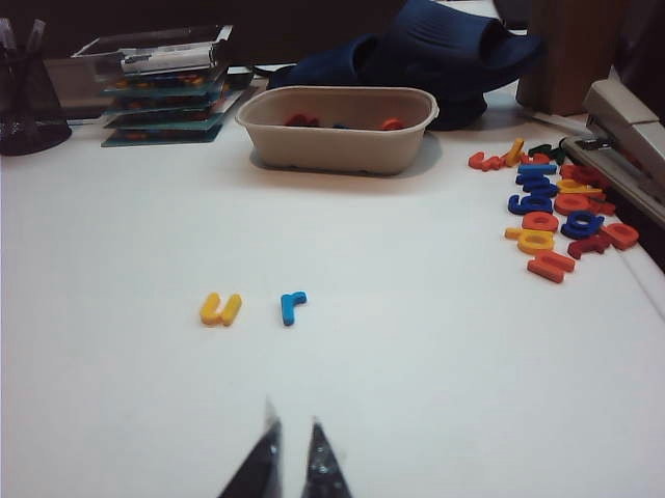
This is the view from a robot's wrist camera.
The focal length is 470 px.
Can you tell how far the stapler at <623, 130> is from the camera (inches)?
Looks like 14.8 inches.

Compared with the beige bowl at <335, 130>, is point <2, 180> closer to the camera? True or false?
false

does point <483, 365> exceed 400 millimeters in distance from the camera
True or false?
false

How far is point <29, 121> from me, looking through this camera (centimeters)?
Estimated at 53.0 centimeters.

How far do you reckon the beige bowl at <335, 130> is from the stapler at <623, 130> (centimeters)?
Estimated: 23.1 centimeters.

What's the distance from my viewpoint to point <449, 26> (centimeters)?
Somewhere near 47.5 centimeters.

